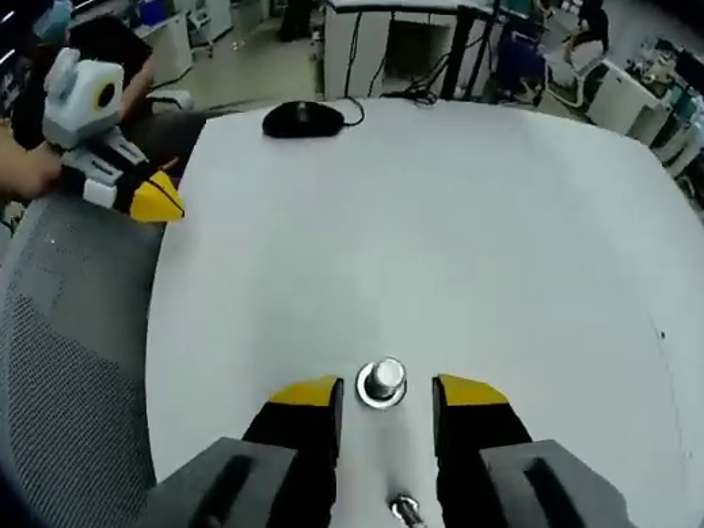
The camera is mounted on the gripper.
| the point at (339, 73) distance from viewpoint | 175.6 cm. |
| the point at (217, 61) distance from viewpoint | 267.7 cm. |
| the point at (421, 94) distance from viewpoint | 42.0 cm. |
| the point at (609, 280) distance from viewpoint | 25.0 cm. |
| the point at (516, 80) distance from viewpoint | 155.1 cm. |
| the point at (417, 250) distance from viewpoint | 27.0 cm. |
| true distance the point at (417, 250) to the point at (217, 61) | 394.7 cm. |
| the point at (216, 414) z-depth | 18.8 cm. |
